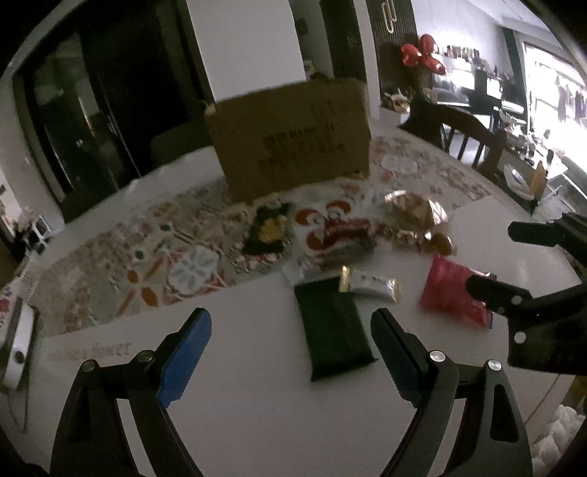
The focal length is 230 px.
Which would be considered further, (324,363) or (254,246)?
(254,246)

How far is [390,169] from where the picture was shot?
0.341 metres

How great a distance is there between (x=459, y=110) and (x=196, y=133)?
32.30 inches

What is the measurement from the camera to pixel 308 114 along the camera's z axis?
26.3 cm

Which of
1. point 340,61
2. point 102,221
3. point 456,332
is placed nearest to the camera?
point 456,332

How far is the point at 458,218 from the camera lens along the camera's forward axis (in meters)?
0.236

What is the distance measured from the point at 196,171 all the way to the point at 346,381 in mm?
533

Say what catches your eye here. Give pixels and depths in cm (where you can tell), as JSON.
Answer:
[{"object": "cardboard box", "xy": [293, 139], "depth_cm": 28.7}, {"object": "patterned runner", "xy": [158, 252], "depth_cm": 30.2}, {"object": "green-yellow pack", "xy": [267, 230], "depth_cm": 26.7}, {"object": "white appliance", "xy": [14, 341]}, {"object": "pink packet", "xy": [451, 293], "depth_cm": 15.2}, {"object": "dark green packet", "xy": [334, 326], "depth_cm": 17.1}]

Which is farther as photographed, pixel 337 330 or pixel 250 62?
pixel 250 62

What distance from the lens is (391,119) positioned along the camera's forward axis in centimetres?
193.1

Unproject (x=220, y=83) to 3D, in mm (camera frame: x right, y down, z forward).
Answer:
(-421, -994, 1035)

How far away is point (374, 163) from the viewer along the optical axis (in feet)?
1.194

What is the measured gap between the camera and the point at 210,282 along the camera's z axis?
0.242 metres

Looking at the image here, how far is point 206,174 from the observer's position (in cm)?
47.0

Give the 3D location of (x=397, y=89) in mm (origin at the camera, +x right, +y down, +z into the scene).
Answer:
(1201, -1796, 1853)

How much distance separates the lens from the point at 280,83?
3.726 ft

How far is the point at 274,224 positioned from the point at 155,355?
217 millimetres

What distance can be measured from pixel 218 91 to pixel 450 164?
1.309 m
